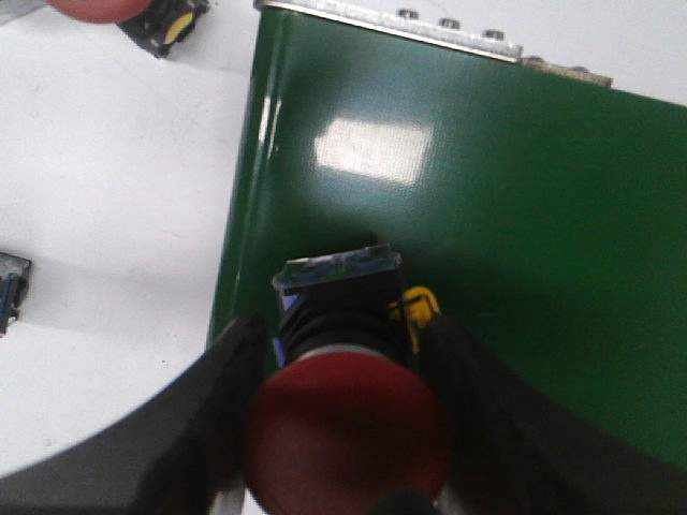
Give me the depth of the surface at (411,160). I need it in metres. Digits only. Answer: 0.165
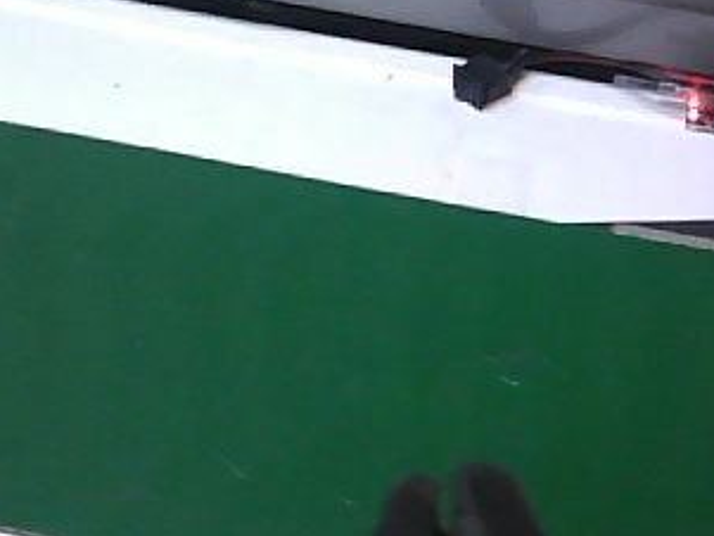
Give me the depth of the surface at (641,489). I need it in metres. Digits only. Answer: 0.320
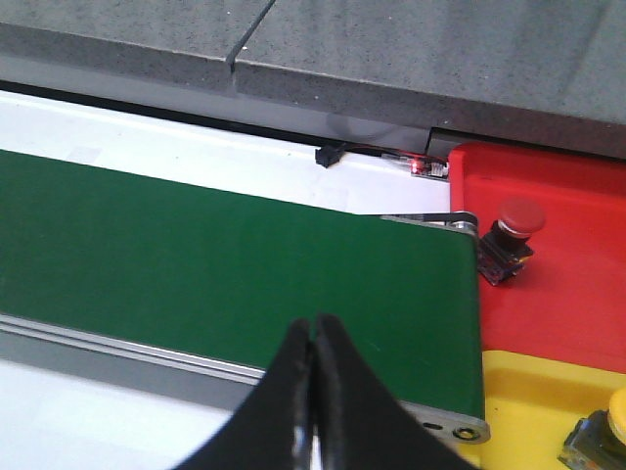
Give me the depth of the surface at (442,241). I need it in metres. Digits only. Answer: 0.378
